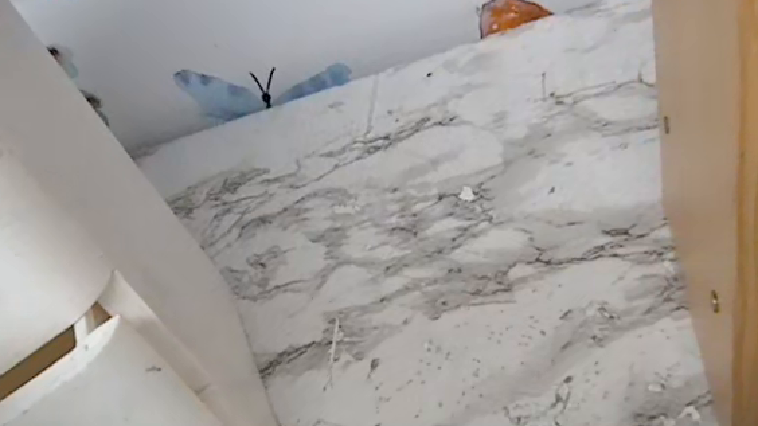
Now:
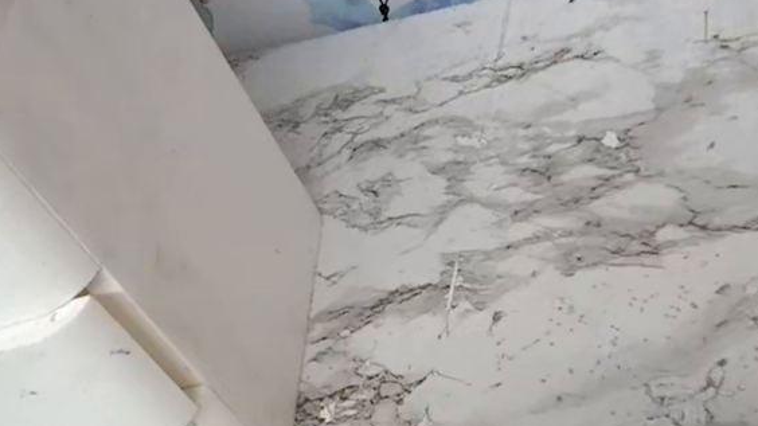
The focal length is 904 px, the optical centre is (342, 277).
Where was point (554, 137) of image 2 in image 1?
[418, 197]
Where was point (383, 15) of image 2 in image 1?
[265, 102]
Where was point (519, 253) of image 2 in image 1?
[392, 304]
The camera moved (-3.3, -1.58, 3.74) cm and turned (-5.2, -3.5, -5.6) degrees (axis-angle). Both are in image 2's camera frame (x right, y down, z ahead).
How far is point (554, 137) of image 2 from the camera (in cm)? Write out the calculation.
Match in image 1: (418, 197)
Lens distortion: small, but non-square pixels can throw off triangulation
Estimated depth: about 51.2 cm
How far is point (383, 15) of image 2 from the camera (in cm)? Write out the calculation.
Match in image 1: (265, 102)
Lens distortion: small, but non-square pixels can throw off triangulation
Estimated depth: about 68.0 cm
